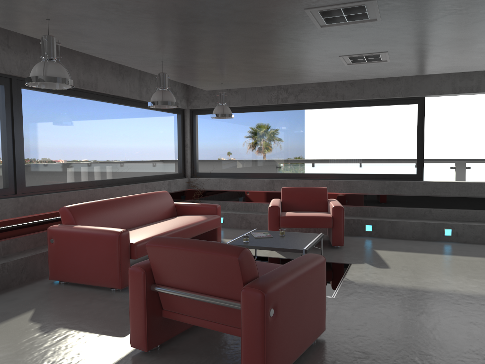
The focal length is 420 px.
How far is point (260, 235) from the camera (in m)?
5.44
